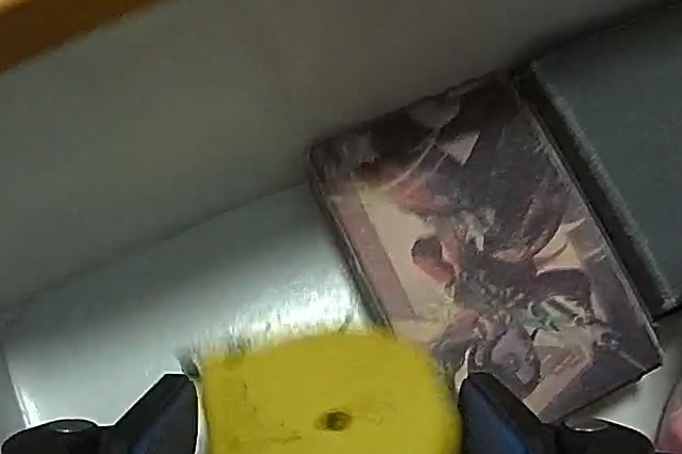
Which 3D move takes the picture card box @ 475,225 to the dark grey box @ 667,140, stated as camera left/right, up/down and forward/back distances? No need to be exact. 0.05 m right, 0.02 m up and 0.00 m back
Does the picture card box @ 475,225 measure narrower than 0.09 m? yes
